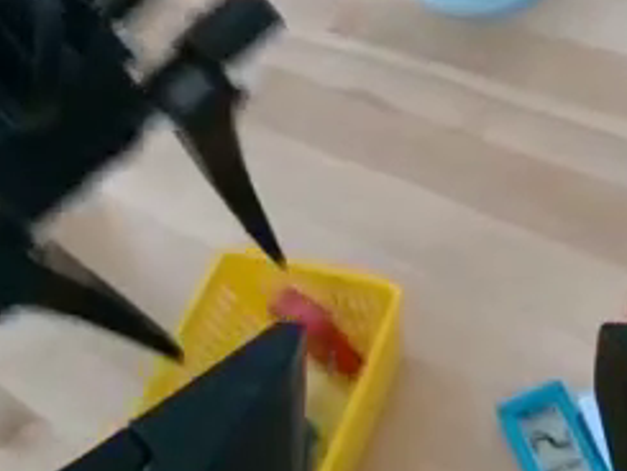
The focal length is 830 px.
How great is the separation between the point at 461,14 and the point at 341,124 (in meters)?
0.118

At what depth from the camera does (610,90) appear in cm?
49.9

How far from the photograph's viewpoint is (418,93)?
555mm

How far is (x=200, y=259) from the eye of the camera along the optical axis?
54.3cm

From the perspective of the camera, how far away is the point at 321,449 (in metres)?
0.440

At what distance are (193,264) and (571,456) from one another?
0.881 feet

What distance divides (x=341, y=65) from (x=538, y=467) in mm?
325

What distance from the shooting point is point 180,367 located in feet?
1.475

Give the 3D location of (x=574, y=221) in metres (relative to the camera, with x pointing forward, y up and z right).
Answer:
(0.459, 0.008, 0.149)

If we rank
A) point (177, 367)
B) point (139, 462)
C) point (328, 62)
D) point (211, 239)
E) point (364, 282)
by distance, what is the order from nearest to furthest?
point (139, 462) → point (364, 282) → point (177, 367) → point (211, 239) → point (328, 62)

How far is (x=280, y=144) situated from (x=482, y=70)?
146mm

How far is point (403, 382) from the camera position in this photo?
0.444 metres

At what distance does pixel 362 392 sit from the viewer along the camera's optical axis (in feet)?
1.322

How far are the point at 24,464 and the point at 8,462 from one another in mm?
12

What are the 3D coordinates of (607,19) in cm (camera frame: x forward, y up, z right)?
(53.1, 14.4, 19.6)

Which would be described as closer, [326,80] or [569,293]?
[569,293]

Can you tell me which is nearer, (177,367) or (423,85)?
(177,367)

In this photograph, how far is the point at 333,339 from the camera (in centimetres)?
44.4

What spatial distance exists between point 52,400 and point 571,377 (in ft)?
1.020

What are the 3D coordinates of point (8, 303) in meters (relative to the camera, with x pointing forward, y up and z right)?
(0.310, -0.024, -0.109)

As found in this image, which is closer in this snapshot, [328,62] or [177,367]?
[177,367]

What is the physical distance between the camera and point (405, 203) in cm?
50.8

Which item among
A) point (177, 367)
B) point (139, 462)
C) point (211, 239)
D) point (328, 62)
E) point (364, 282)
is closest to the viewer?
point (139, 462)
